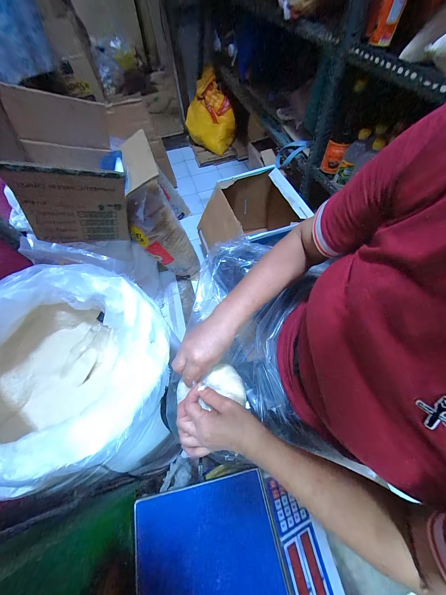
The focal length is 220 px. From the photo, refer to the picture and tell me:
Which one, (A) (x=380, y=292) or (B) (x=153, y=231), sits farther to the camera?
(B) (x=153, y=231)

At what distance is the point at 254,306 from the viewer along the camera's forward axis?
349 mm

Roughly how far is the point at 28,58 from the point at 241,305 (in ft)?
3.510

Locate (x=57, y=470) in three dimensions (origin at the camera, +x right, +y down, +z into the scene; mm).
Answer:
(-234, 244, 306)

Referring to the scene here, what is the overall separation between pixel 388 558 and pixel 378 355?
8.32 inches

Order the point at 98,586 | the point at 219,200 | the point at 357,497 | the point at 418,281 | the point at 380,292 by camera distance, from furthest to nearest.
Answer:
the point at 219,200 > the point at 98,586 > the point at 357,497 > the point at 380,292 > the point at 418,281

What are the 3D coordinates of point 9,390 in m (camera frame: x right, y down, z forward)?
(-0.430, 0.188, 0.436)

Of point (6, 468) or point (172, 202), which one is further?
point (172, 202)

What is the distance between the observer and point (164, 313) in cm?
100.7

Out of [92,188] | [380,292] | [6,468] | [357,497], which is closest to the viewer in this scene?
[380,292]

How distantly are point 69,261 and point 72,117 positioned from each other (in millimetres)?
396

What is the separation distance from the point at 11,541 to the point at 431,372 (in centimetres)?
59.8

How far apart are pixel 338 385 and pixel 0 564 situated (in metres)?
0.523

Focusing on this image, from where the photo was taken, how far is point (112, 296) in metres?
0.423

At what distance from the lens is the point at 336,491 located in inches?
10.06

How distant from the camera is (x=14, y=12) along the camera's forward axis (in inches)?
22.88

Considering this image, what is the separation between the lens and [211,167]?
1.551 meters

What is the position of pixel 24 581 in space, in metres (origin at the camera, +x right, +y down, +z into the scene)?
(-0.268, 0.384, 0.293)

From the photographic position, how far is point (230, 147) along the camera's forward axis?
159.0 centimetres

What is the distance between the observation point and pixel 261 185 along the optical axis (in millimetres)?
968

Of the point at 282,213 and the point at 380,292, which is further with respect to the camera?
the point at 282,213

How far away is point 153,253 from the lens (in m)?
0.849

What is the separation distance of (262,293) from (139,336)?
10.09 inches
